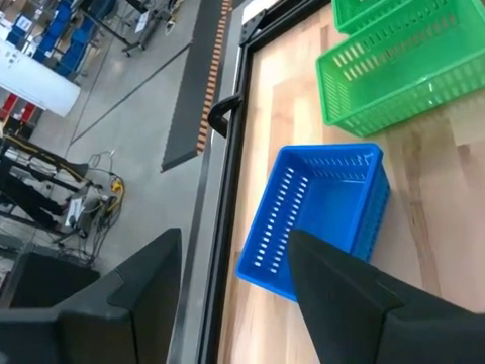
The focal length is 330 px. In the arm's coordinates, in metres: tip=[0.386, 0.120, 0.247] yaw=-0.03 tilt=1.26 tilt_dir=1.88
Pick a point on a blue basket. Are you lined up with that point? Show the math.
Blue basket: at (325, 217)
Where the gripper would land if lowered vertically: below the image
Gap right in the image ~ -0.054 m
Gap up in the image ~ 0.163 m
Image right, in the arm's axes = (cos(yaw), sin(yaw)) = (cos(-0.03), sin(-0.03)) = (1.000, -0.030)
Image up, in the arm's axes = (-sin(yaw), cos(yaw)) = (0.030, 1.000)
Move = gap right * image right + gap up * image up = -0.054 * (1.000, -0.030) + 0.163 * (0.030, 1.000) = (-0.049, 0.165) m
Goal = tip + move = (0.386, 0.120) + (-0.049, 0.165) = (0.337, 0.285) m
Distance to move = sqrt((-0.049)**2 + 0.165**2) = 0.172 m
Lined up (within 0.02 m)? 0.172 >= 0.02, so no
